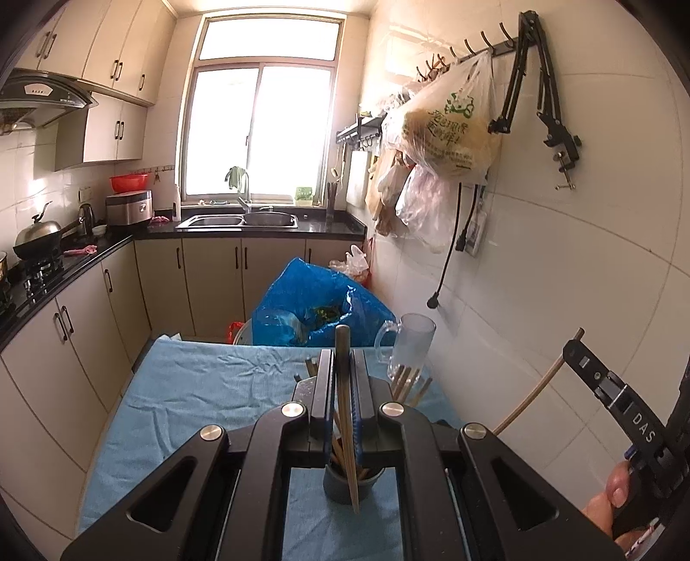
nearer item, pixel 306,313 vs pixel 457,86 ... Pixel 457,86
3D distance between pixel 177,234 and pixel 306,313 ... 99.9 cm
depth at pixel 560,231 ... 36.1 cm
pixel 560,231 distance from pixel 318,306 ... 77.0 cm
farther from viewpoint pixel 318,306 vs pixel 536,365 ... Pixel 318,306
farther from lens, pixel 389,165 or pixel 177,234 ... Pixel 177,234
est. distance pixel 536,365 to pixel 389,165 ... 86.7 cm
